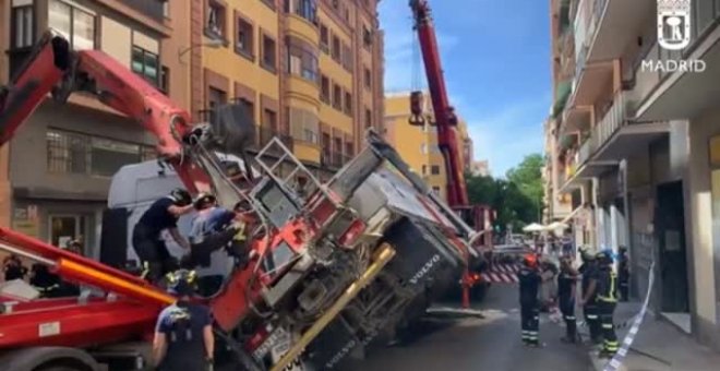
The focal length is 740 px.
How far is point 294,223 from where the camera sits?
7359 millimetres

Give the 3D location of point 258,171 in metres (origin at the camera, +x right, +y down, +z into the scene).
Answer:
(-1.18, -0.16, 8.55)

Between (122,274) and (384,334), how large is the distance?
3813 millimetres

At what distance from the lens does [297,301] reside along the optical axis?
288 inches

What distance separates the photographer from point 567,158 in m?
41.8

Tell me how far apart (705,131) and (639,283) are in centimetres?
788

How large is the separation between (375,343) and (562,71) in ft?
111

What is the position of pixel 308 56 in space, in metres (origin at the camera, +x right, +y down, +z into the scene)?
(-2.22, -5.54, 31.58)

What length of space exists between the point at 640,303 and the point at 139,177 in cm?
1254

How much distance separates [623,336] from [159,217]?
27.0ft

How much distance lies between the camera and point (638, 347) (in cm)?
1109

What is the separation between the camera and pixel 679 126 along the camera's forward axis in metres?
13.1

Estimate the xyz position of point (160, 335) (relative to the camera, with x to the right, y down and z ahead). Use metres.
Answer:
(-1.54, 1.16, 5.70)

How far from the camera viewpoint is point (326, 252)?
7203 millimetres

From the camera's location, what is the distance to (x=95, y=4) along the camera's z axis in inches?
693

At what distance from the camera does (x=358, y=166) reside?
25.3 ft

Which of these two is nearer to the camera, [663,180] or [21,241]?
[21,241]

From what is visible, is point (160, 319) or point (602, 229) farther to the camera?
point (602, 229)

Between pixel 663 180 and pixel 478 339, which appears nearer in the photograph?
pixel 478 339

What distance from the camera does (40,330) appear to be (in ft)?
18.5

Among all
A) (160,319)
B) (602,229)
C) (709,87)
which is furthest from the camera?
(602,229)

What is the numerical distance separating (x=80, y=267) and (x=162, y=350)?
1.03m

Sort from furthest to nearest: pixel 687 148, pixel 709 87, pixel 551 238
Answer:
pixel 551 238, pixel 687 148, pixel 709 87
